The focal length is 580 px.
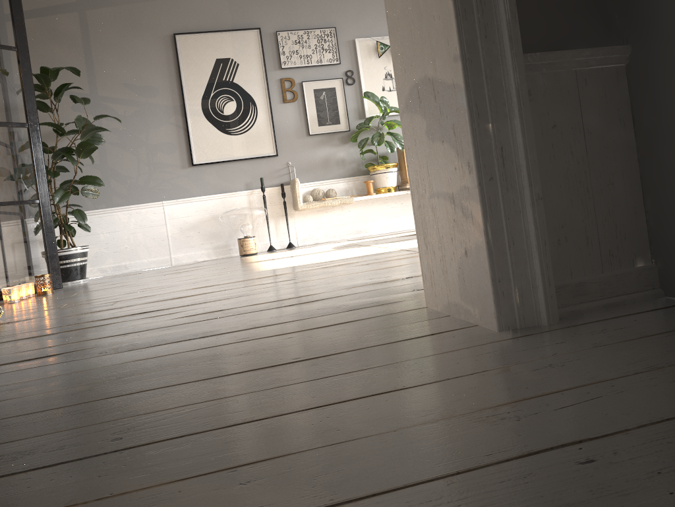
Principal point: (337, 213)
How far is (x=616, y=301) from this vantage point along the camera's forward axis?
1.34 meters

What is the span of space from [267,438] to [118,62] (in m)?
5.14

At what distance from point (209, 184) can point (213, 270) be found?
1.52 m

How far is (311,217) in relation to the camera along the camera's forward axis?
5.67 meters

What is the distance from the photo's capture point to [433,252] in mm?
1551

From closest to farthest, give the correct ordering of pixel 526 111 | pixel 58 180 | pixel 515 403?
pixel 515 403
pixel 526 111
pixel 58 180

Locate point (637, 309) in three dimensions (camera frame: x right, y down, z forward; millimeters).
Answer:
(661, 211, 1286)

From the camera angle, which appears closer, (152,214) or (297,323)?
(297,323)

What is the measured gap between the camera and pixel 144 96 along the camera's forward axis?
5.35m

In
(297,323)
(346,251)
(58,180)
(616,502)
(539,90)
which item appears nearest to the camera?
(616,502)

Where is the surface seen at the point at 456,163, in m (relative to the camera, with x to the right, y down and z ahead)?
(0.27, -0.11, 1.34)

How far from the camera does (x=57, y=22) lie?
5.21 m

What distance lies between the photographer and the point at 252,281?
9.88ft

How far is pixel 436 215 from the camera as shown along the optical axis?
4.92ft

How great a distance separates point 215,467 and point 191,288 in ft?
7.73

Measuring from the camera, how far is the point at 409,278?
228 centimetres

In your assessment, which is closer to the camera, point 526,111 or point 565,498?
point 565,498

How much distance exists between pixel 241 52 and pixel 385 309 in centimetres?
436

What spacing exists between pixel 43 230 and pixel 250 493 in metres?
4.08

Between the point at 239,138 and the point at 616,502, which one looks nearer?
the point at 616,502

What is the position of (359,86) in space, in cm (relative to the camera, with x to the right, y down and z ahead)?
(22, -127, 581)

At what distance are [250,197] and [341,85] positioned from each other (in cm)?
142

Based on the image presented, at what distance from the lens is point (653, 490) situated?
1.86 feet
